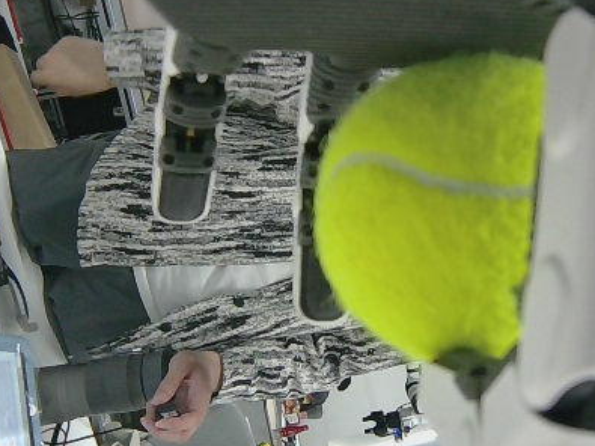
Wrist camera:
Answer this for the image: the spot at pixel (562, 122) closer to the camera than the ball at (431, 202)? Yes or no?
yes

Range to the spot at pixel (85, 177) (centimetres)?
123.1 cm

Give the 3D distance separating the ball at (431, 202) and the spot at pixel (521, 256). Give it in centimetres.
1.5 cm

